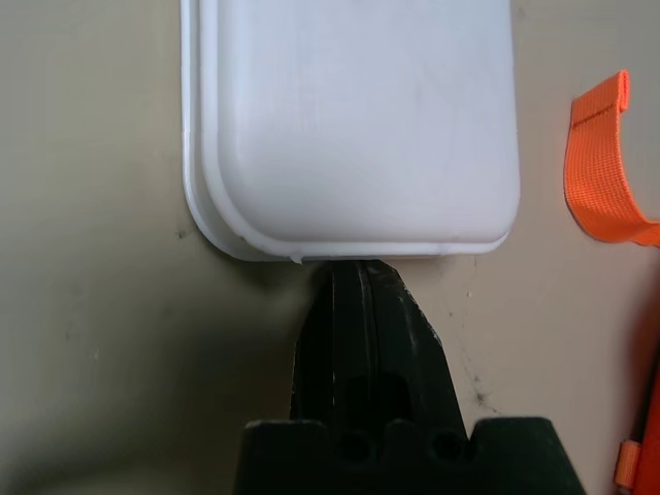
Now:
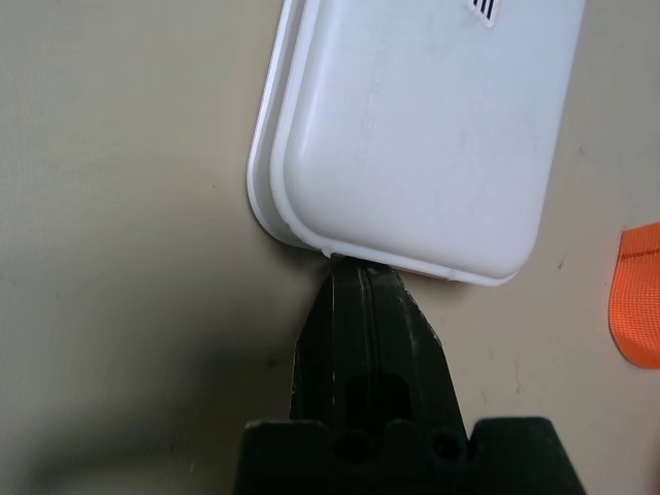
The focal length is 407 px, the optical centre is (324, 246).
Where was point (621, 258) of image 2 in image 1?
[572, 127]
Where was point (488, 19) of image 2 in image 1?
out of view
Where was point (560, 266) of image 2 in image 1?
hidden
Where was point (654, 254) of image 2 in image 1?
[604, 113]
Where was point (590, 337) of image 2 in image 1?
[546, 211]
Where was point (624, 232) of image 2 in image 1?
[574, 102]
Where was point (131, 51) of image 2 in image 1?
out of view
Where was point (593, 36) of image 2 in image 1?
out of view
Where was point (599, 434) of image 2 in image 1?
[564, 309]
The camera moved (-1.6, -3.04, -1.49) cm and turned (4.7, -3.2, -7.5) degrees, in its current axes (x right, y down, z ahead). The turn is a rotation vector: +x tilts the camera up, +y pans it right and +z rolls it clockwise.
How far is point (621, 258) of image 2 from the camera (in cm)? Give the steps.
In image 1: (572, 127)
Lens distortion: small
Without the rotation = (572, 127) rotated by (-4.7, 3.2, 7.5) degrees = (611, 194)
Disparity in y = 194 - 258 = -64 px
Pixels from centre = 194 - 246 = -52 px
Depth = (focal length * move down - pixels from centre * move ahead) / disparity = (407 * (-3.04) - (-52) * (-1.49)) / (-64) = (-1237.28 - 77.48) / (-64) = -1314.76 / (-64) = 20.5 cm
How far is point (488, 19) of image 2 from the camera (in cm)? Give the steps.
In image 1: out of view, so can't triangulate
Estimated depth ≈ 11.0 cm
